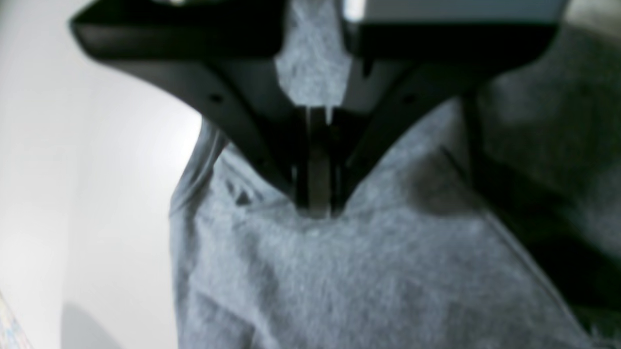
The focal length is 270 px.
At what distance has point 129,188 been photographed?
0.28 m

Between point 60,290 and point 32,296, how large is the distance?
0.11 m

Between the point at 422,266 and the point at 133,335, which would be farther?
the point at 133,335

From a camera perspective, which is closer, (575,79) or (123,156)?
(575,79)

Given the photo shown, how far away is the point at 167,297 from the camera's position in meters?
0.26

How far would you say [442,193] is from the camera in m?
0.14

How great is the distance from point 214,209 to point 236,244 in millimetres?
33

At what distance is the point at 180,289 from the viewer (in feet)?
0.76

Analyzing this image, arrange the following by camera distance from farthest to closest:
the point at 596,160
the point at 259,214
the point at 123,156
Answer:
the point at 123,156, the point at 259,214, the point at 596,160

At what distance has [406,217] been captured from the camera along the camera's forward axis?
0.502 feet

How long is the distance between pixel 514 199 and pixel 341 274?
103 millimetres

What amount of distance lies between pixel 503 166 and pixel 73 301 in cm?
48.0

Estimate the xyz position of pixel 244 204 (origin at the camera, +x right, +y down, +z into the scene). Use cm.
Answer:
(-4.9, 2.3, 20.1)

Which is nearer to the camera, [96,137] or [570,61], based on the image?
[570,61]

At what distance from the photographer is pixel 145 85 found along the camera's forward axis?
25.8 centimetres

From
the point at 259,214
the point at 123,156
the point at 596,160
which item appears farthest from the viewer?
the point at 123,156

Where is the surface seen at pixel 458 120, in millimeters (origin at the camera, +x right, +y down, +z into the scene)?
(75, -27, 136)

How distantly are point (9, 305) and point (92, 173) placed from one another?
0.42m

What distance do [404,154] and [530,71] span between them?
0.225 ft

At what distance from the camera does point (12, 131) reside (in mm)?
397

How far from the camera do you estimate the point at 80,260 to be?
330mm

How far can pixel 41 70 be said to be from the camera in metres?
0.35

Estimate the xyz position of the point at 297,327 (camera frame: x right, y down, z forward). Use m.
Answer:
(-0.009, 0.105, 0.185)
